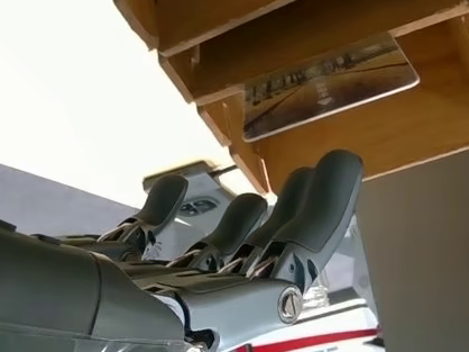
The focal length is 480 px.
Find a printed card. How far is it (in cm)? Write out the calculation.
Pixel: (328, 86)
Edge pixels: (244, 112), (406, 57)
Span in the image = √((406 - 244)² + (112 - 57)²) = 171 px
True span ≈ 5.2 cm
Distance = focal length × true span / span in the image = 480 × 5.2 / 171 = 14.6 cm
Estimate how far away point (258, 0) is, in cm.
14.9
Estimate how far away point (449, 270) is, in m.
0.300
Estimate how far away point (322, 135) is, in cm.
21.3
